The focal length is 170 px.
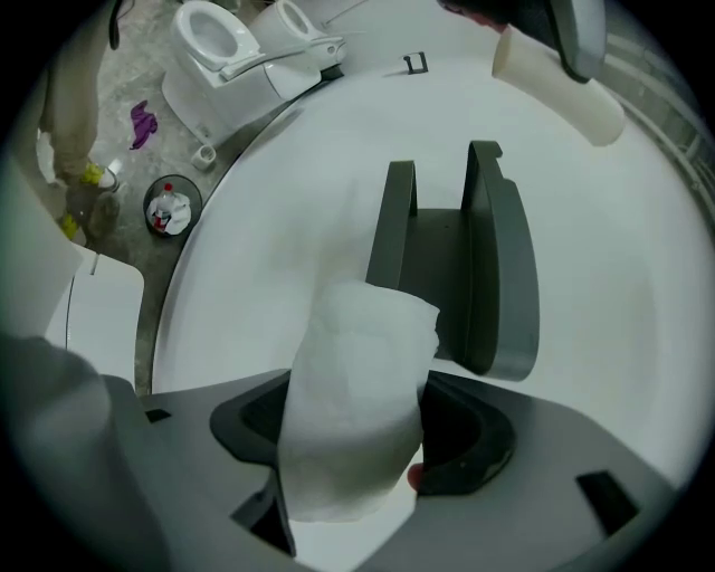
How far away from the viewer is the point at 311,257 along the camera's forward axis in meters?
0.245

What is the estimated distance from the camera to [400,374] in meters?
0.079

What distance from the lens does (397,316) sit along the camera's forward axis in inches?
3.52

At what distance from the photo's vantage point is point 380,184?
0.245 metres

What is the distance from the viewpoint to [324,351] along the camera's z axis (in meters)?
0.083

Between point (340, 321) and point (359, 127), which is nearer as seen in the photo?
point (340, 321)

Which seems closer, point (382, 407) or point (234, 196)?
point (382, 407)

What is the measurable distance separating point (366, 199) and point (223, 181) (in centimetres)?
57.7

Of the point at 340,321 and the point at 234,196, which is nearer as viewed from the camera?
the point at 340,321

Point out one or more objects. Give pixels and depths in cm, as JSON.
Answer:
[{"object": "new roll", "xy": [359, 415], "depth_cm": 6.9}]

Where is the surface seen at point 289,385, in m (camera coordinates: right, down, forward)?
(-0.039, 0.057, 0.082)

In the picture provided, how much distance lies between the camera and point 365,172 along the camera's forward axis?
0.260m

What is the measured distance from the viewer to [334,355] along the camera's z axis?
0.264 feet

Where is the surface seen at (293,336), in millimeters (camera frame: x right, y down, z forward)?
(-90, 72, 215)

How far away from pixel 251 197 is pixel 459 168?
0.436 meters

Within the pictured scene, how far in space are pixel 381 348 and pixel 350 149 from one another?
0.365m

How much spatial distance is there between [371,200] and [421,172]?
0.090 m

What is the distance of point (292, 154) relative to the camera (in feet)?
1.109
